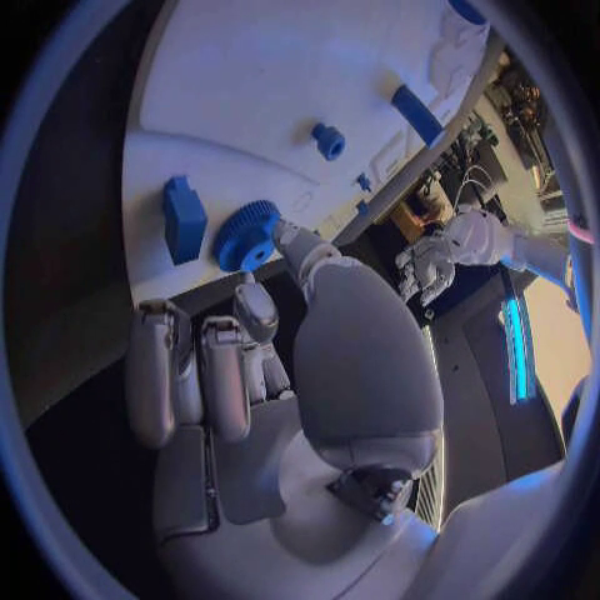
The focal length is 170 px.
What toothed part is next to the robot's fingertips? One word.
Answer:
Gear
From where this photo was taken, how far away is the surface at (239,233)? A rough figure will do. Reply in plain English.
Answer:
Maybe 11 cm.
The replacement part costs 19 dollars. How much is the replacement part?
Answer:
The replacement part costs 19 dollars.
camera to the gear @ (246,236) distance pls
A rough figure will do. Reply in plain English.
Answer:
Close to 12 cm.
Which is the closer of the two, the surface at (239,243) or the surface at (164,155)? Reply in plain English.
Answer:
The closer one is the surface at (164,155).
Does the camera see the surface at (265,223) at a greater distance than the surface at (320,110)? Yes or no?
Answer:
yes
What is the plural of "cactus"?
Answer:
The plural of "cactus" is "cacti" or "cactuses".
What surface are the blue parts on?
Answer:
They are on a smooth white surface.
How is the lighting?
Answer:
The lighting is fairly dim, with a bluish tint and dark edges around the view.
